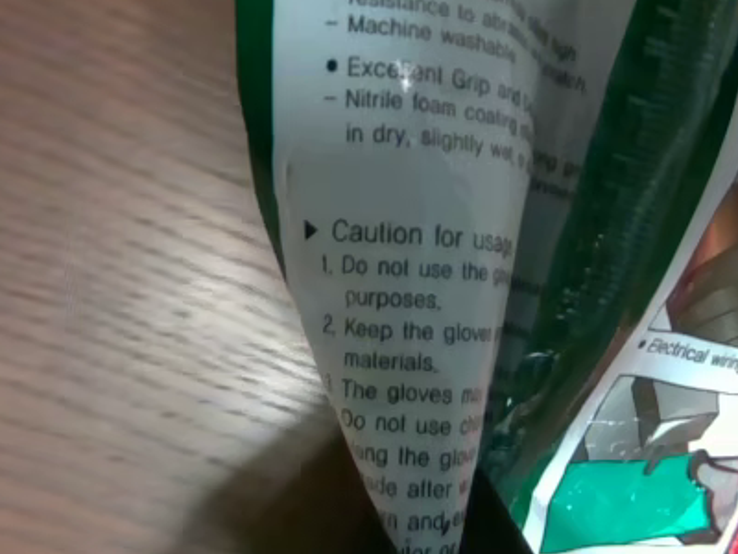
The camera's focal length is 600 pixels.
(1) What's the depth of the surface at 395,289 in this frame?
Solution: The camera is 7.3 centimeters from the surface at 395,289.
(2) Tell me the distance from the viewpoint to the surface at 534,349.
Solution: Maybe 10.3 centimeters.
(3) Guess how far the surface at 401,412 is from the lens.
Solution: The camera is 7.2 centimeters from the surface at 401,412.
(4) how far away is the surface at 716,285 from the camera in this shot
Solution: Roughly 9.9 centimeters.
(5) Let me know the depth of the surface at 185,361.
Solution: It's about 12.5 centimeters away.
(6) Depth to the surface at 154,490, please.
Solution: The camera is 13.6 centimeters from the surface at 154,490.
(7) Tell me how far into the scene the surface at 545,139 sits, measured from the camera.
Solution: It's about 9.7 centimeters away.
